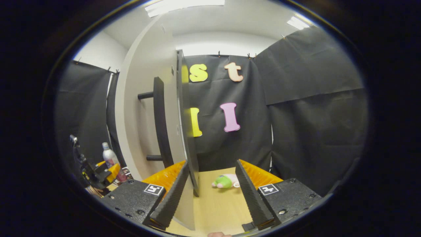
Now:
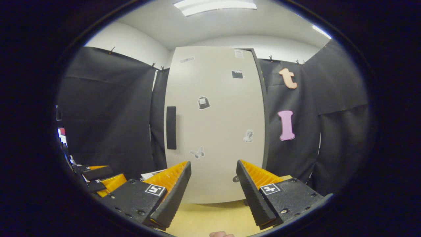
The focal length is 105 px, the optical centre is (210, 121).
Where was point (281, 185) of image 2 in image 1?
on the gripper
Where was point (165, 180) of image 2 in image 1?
on the gripper
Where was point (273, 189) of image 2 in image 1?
on the gripper
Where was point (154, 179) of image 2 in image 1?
on the gripper
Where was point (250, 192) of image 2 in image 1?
on the gripper
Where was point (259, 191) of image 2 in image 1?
on the gripper
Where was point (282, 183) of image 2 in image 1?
on the gripper
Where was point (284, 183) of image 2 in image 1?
on the gripper
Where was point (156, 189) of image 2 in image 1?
on the gripper
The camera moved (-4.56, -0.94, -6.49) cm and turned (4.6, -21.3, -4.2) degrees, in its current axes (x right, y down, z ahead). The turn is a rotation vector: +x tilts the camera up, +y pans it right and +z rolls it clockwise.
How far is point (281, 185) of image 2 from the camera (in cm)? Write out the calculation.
In image 1: it moves with the camera, so can't triangulate
Depth ≈ 6.2 cm
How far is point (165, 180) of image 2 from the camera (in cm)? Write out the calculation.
In image 1: it moves with the camera, so can't triangulate
Depth ≈ 9.1 cm
